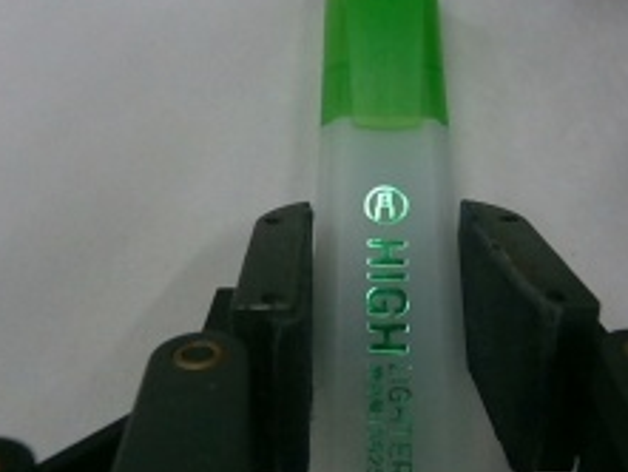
Operator: please estimate depth for the highlighter @ (x=385, y=157)
[inches] No need to be exact. Say it as you would aloud.
Robot: four inches
Operator: The surface at (x=245, y=189) vs the surface at (x=365, y=38): is the first one farther from the camera?
Robot: yes
Operator: Estimate the true distance between the surface at (x=566, y=371) and the surface at (x=245, y=189). [inches] No need to be exact. Say it as you would aloud.
Robot: three inches
Operator: how far away is the surface at (x=433, y=251) from the camera in this shot
[inches] No need to be exact. Say it as you would aloud.
Robot: three inches
Operator: What is the true 3D distance from the surface at (x=544, y=98) to the surface at (x=390, y=120), in inches? No need to be exact. Say it as you would aloud.
Robot: two inches
